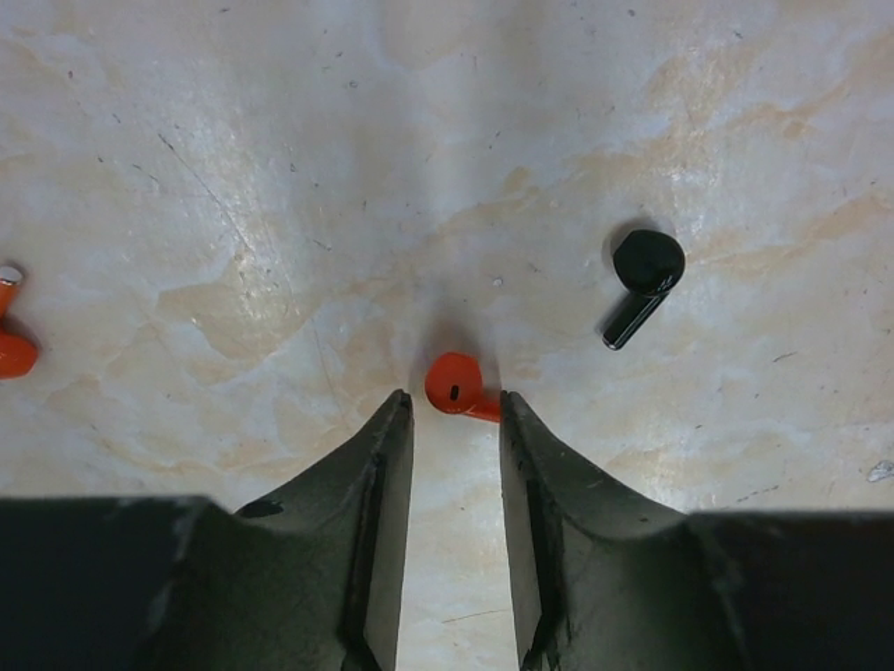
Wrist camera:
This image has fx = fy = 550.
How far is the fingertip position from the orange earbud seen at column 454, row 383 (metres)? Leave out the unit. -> 0.008
